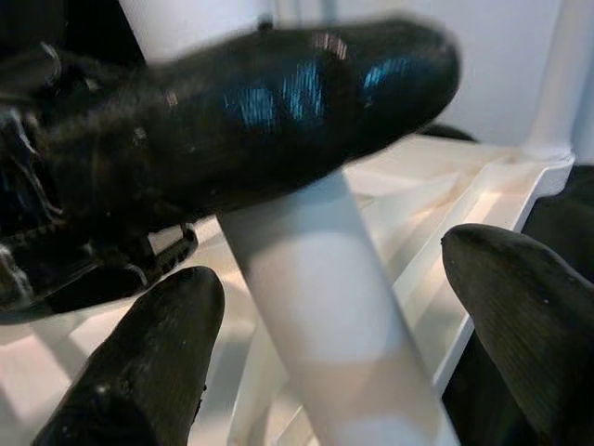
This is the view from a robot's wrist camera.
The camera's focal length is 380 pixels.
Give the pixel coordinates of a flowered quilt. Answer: not visible
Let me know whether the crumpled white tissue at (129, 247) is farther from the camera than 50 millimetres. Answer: can't see any crumpled white tissue
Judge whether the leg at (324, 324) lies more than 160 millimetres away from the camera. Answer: nope
